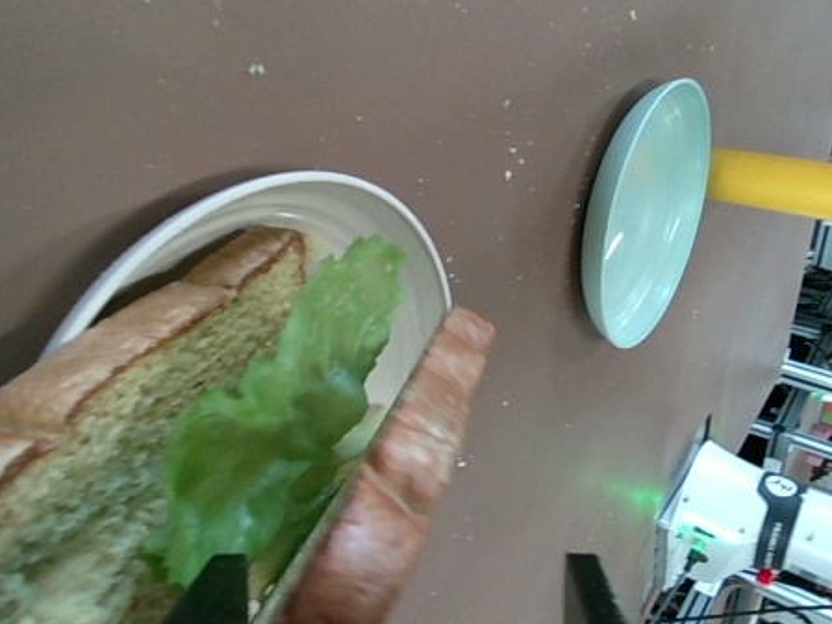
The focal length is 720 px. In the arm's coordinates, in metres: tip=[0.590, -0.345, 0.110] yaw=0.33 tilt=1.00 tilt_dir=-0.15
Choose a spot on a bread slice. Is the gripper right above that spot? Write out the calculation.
Bread slice: pixel (15, 521)
Spot straight below the gripper: (118, 412)
Error right in the picture ≈ -0.050 m
Error up in the picture ≈ 0.021 m (measured in the arm's xy plane; from this camera angle, the point appears below the landing spot)
Picture right, in the arm's axes = (cos(yaw), sin(yaw)) = (cos(0.33), sin(0.33)) = (0.946, 0.324)
Picture up, in the arm's axes = (-sin(yaw), cos(yaw)) = (-0.324, 0.946)
Move = error right × picture right + error up × picture up = -0.050 × (0.946, 0.324) + 0.021 × (-0.324, 0.946) = (-0.054, 0.004) m
Goal = tip + move = (0.590, -0.345) + (-0.054, 0.004) = (0.536, -0.341) m
Length of the move = √((-0.054)² + 0.004²) = 0.054 m
Lined up (within 0.02 m)? 0.054 ≥ 0.02, so no
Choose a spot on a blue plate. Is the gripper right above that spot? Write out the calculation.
Blue plate: pixel (651, 184)
Spot straight below the gripper: (118, 412)
Error right in the picture ≈ 0.430 m
Error up in the picture ≈ -0.041 m (measured in the arm's xy plane; from this camera angle, the point appears above the landing spot)
Picture right, in the arm's axes = (cos(yaw), sin(yaw)) = (cos(0.33), sin(0.33)) = (0.946, 0.324)
Picture up, in the arm's axes = (-sin(yaw), cos(yaw)) = (-0.324, 0.946)
Move = error right × picture right + error up × picture up = 0.430 × (0.946, 0.324) + (-0.041) × (-0.324, 0.946) = (0.420, 0.101) m
Goal = tip + move = (0.590, -0.345) + (0.420, 0.101) = (1.010, -0.244) m
Length of the move = √(0.420² + 0.101²) = 0.432 m
Lined up (within 0.02 m)? 0.432 ≥ 0.02, so no
